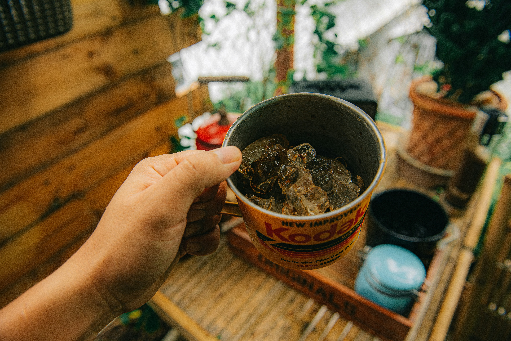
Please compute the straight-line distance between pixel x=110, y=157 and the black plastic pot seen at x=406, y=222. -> Looks like 45.8 centimetres.
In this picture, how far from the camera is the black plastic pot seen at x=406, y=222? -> The depth is 46.8 centimetres.
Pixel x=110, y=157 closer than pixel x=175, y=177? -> No
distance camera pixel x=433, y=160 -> It's about 57.3 centimetres away.
